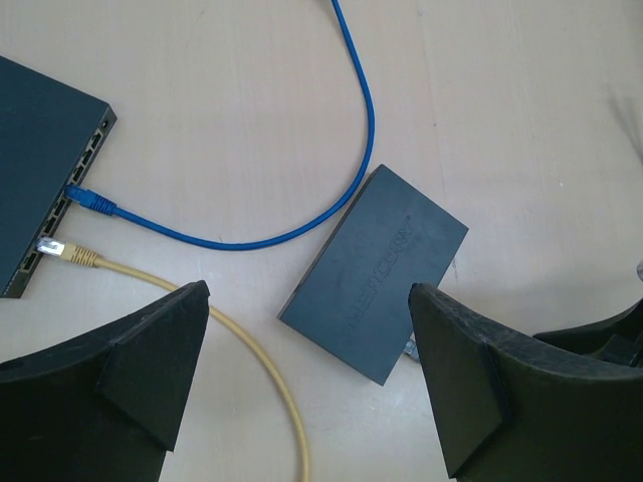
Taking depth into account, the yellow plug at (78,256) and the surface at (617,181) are 20.9 inches apart.
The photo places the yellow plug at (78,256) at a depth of 11.3 inches.
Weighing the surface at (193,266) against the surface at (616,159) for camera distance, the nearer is the surface at (193,266).
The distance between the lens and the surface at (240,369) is 12.3 inches.
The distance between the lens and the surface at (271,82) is 13.9 inches.
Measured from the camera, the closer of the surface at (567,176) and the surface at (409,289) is the surface at (409,289).
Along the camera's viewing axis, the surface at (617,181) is 16.9 inches out.
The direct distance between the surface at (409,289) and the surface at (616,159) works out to 12.1 inches.
